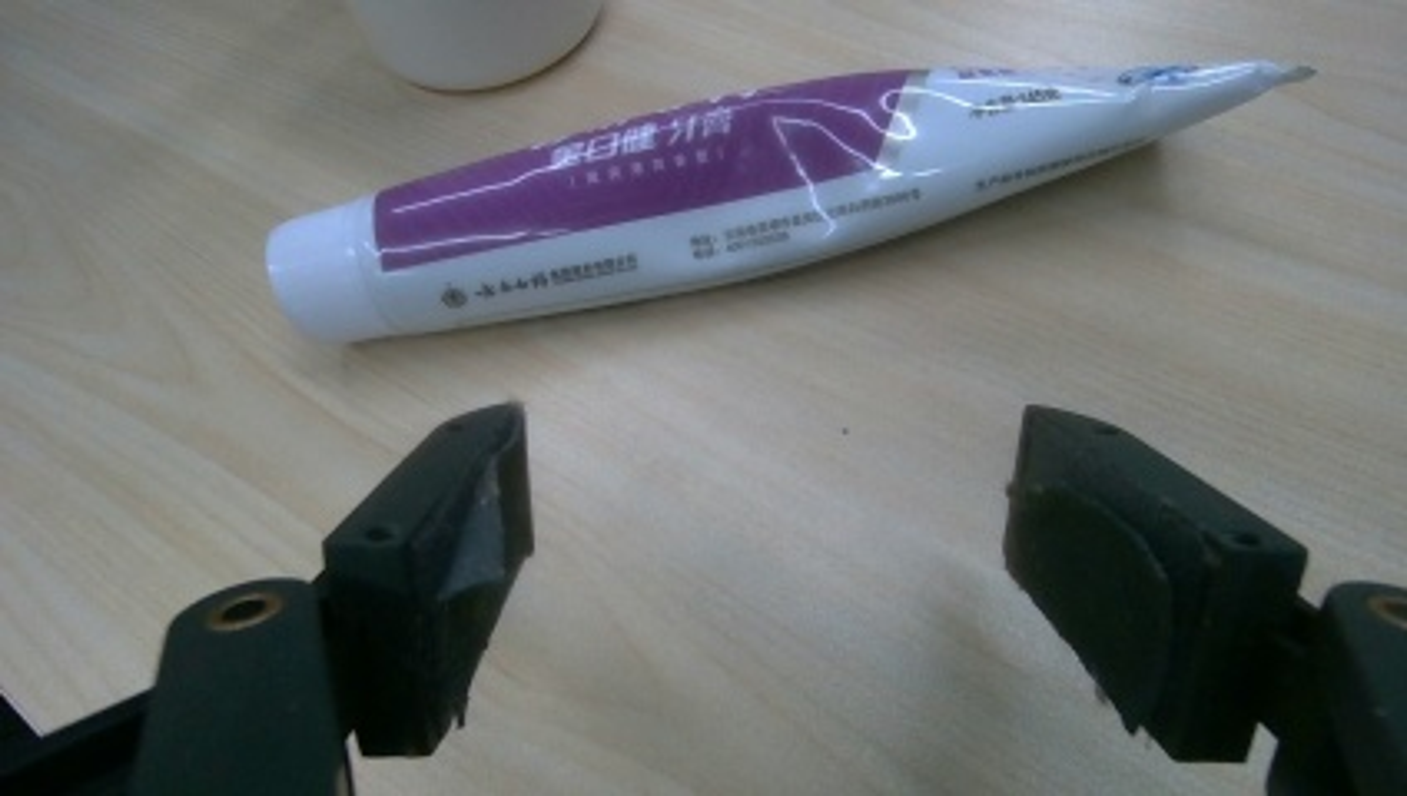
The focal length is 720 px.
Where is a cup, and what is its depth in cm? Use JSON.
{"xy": [462, 44], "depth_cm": 18.5}
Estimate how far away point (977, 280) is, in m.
0.150
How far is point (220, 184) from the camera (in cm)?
19.5
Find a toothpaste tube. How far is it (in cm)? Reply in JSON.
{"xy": [725, 190], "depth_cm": 14.1}
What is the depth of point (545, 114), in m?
0.193
